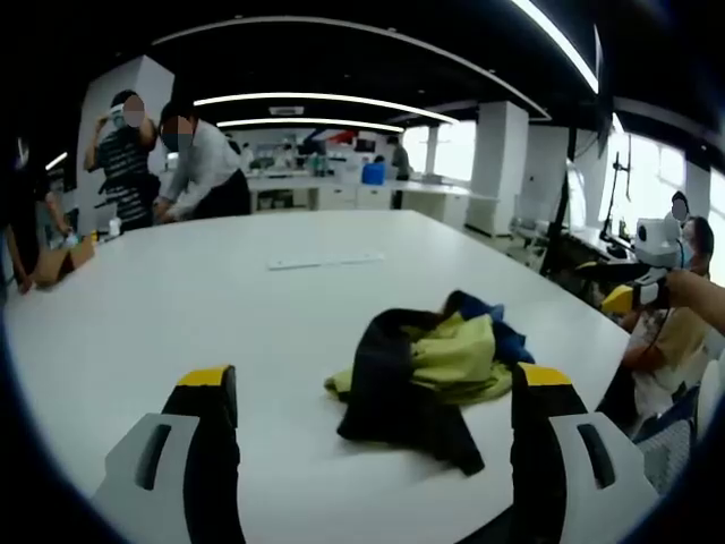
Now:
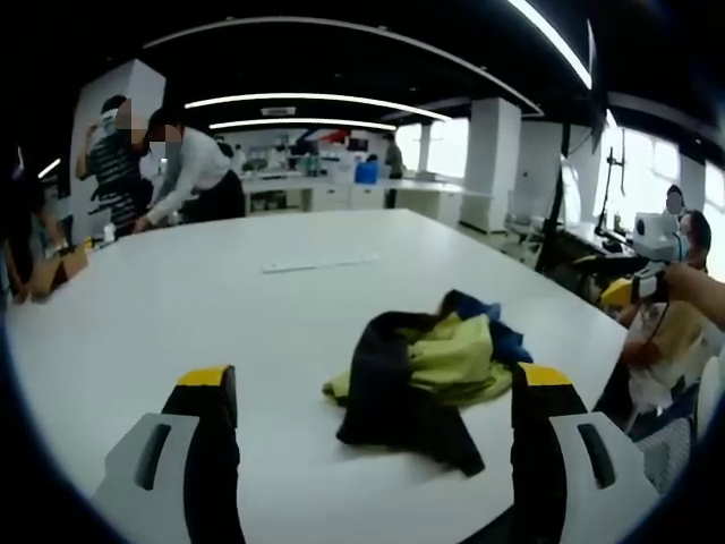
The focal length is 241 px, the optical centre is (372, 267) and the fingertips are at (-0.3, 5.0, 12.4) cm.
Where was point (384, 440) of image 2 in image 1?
[385, 437]
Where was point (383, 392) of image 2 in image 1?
[385, 389]
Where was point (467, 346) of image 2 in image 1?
[469, 345]
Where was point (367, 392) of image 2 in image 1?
[370, 388]
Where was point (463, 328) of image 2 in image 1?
[466, 327]
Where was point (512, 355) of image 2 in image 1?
[514, 355]
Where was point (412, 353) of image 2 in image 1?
[415, 350]
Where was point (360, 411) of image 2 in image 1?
[362, 407]
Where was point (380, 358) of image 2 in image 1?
[384, 355]
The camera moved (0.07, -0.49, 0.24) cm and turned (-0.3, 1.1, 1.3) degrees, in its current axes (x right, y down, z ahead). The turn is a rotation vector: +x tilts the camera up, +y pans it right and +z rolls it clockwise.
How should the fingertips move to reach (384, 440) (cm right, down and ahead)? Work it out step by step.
In image 1: (385, 437)
Lens distortion: too large to triangulate
Estimated depth ≈ 18.8 cm
Right of the camera ≈ 1.1 cm
Down from the camera ≈ 16.6 cm
From the fingertips = (right, down, depth) − fingertips = (1.1, 16.6, 18.8) − (-0.3, 5.0, 12.4) = (1.4, 11.6, 6.4) cm
Between the fingers? no
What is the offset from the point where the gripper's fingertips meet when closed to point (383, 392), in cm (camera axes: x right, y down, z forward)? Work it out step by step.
In image 1: (385, 389)
Lens distortion: small
With the camera's turn undone = (385, 389) rotated by (0.3, -1.1, -1.3) degrees = (383, 387)
Parallax in y = 387 − 392 = -5 px, too small to triangulate
Estimated depth ≈ 19.9 cm
Right of the camera ≈ 1.0 cm
Down from the camera ≈ 11.4 cm
From the fingertips = (right, down, depth) − fingertips = (1.0, 11.4, 19.9) − (-0.3, 5.0, 12.4) = (1.3, 6.4, 7.5) cm
Between the fingers? no
